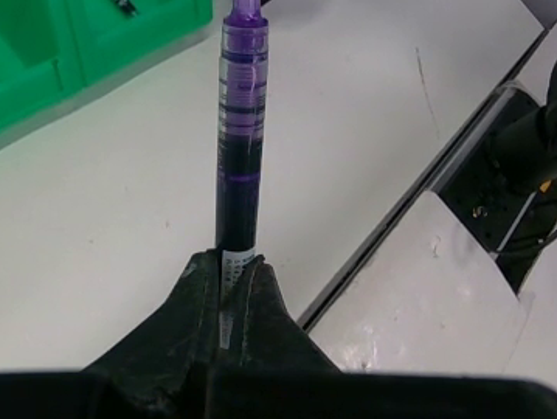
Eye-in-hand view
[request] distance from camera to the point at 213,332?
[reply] 9.6 centimetres.
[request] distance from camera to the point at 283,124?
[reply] 48.7 centimetres.
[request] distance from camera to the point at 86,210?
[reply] 38.4 centimetres.
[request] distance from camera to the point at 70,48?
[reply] 36.1 centimetres.
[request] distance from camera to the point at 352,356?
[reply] 43.9 centimetres.
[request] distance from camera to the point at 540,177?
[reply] 54.8 centimetres.
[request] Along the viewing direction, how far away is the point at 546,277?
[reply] 57.8 centimetres.
